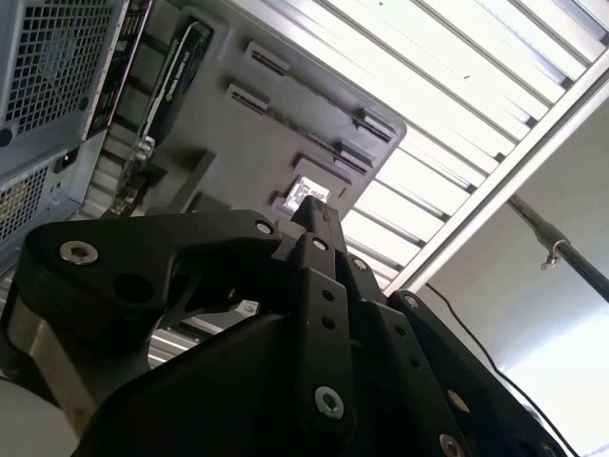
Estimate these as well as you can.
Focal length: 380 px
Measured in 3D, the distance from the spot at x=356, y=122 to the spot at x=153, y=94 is 17.1cm.
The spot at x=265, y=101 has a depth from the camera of 32.1cm.
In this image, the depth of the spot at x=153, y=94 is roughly 26.0cm.
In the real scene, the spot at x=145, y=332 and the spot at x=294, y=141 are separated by 29.9cm, point to point.
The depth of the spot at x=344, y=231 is 41.1cm.
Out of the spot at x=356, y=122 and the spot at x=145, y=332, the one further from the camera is the spot at x=356, y=122.
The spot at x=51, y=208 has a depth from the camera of 35.0cm.
